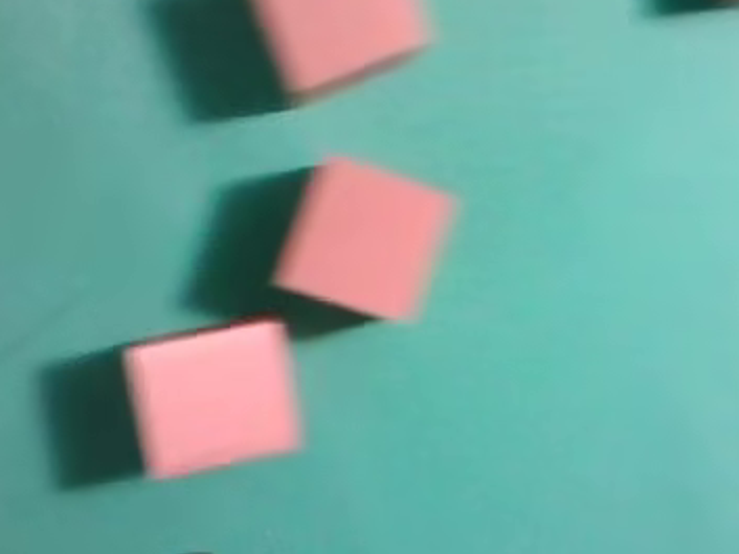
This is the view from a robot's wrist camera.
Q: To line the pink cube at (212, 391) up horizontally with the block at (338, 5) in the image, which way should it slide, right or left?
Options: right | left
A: right
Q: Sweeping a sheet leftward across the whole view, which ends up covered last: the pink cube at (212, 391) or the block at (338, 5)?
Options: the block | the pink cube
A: the pink cube
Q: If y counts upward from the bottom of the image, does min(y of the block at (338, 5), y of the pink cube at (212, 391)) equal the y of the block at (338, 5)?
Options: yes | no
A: no
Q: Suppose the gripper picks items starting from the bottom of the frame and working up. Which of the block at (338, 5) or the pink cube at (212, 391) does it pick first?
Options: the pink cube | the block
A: the pink cube
